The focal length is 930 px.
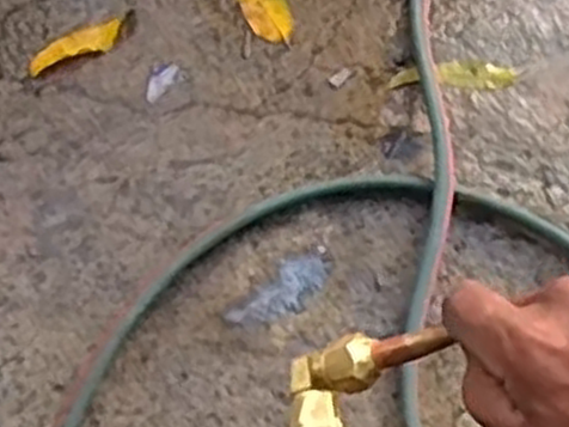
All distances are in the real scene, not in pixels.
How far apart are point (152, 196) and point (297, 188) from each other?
0.131 m

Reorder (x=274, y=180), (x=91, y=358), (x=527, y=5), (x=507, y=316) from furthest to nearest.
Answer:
(x=527, y=5), (x=274, y=180), (x=91, y=358), (x=507, y=316)

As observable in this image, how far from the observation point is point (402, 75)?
89.9 centimetres

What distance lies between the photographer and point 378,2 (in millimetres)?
935

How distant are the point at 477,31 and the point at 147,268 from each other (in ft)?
1.321

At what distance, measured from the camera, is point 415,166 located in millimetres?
854

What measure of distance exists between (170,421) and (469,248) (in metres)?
0.293

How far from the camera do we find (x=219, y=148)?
0.864 meters

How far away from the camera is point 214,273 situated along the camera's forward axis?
807 mm

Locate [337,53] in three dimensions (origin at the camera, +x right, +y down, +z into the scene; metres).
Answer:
(0.053, -0.159, 0.912)

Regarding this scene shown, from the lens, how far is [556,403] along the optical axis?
1.158 feet

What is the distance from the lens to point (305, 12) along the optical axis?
930 millimetres

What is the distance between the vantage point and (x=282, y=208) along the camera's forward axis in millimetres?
831

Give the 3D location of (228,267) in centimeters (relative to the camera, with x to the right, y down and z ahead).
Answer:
(-4.8, 4.6, 80.9)

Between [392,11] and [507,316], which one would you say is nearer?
[507,316]

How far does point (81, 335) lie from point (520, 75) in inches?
18.85

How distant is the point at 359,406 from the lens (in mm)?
759

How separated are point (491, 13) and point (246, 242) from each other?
35.2cm

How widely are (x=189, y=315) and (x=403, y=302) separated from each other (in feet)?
0.594

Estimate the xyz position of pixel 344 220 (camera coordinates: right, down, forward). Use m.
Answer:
(0.054, 0.006, 0.831)

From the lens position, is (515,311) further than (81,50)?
No

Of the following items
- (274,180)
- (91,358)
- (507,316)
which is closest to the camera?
(507,316)

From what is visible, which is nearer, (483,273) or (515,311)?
(515,311)
